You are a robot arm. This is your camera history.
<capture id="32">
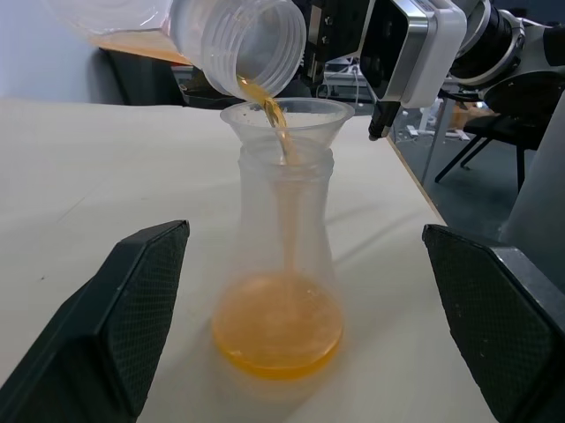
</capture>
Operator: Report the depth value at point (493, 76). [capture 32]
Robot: 280 mm
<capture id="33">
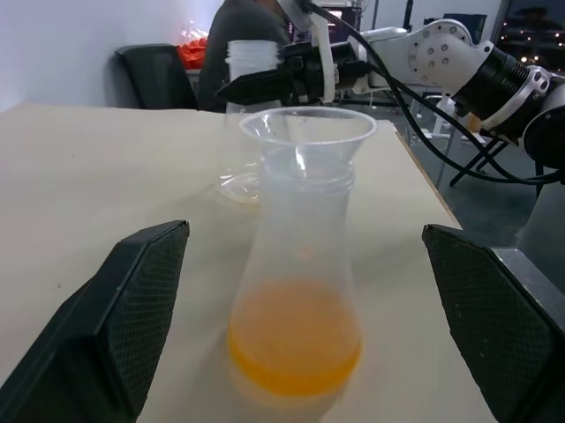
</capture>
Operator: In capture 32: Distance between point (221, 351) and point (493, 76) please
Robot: 294 mm
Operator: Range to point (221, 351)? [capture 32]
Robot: 203 mm
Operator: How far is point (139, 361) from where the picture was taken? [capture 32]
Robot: 67 mm
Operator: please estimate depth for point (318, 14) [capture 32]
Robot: 168 mm
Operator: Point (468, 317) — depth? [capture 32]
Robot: 78 mm
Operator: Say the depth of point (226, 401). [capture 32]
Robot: 176 mm
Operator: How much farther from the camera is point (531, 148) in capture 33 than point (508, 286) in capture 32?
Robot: 241 mm
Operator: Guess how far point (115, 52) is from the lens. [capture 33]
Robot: 909 mm
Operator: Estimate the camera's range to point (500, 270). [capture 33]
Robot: 68 mm
